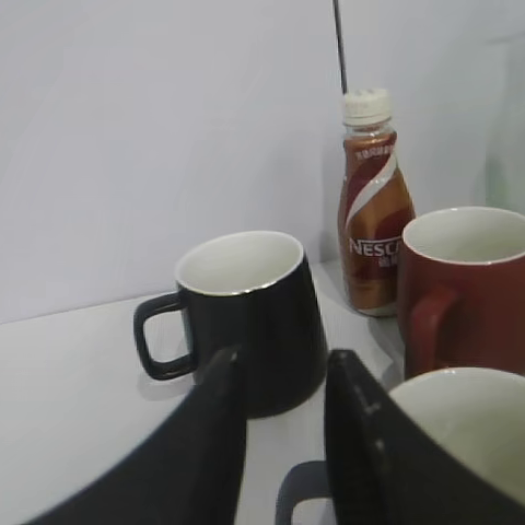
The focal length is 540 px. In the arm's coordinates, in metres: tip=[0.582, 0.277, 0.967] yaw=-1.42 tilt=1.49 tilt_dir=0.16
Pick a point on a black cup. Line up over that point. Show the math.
Black cup: pixel (492, 450)
Going straight down, the gripper lands: below the image
Gap right in the image ≈ 0.070 m
Gap up in the image ≈ 0.058 m
Image right, in the arm's axes = (cos(yaw), sin(yaw)) = (cos(-1.42), sin(-1.42)) = (0.150, -0.989)
Image up, in the arm's axes = (-sin(yaw), cos(yaw)) = (0.989, 0.150)
Move = gap right × image right + gap up × image up = 0.070 × (0.150, -0.989) + 0.058 × (0.989, 0.150) = (0.068, -0.061) m
Goal = tip + move = (0.582, 0.277) + (0.068, -0.061) = (0.650, 0.216) m
Length of the move = √(0.068² + (-0.061)²) = 0.091 m
Lined up to begin with (within 0.02 m)? 0.091 ≥ 0.02, so no
